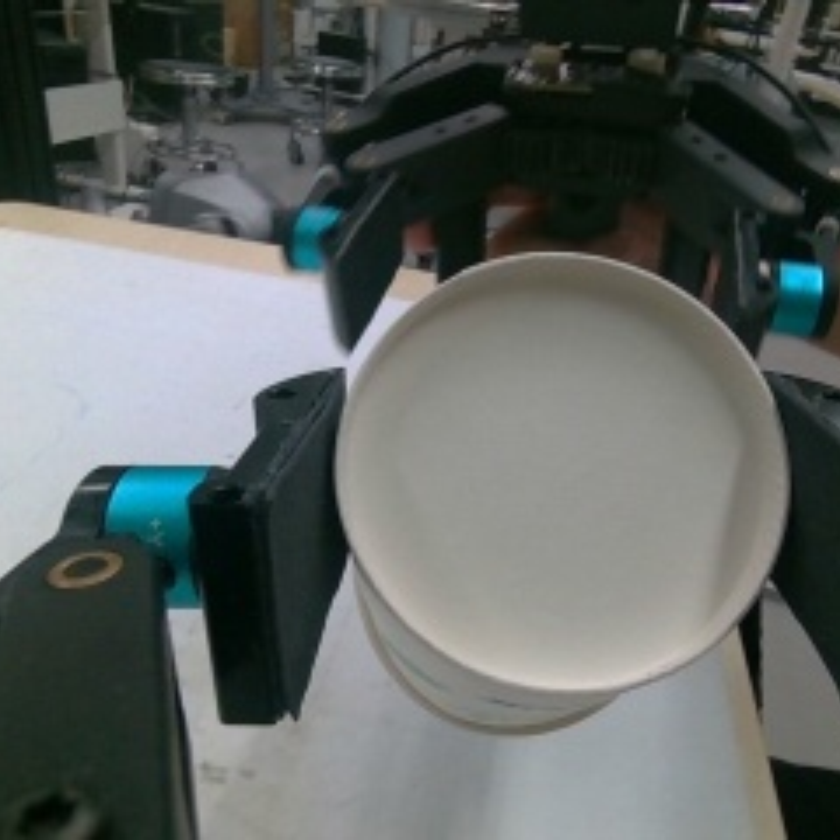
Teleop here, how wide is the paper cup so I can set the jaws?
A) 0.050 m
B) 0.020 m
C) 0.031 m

A)

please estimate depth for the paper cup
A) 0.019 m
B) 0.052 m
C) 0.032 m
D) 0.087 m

D)

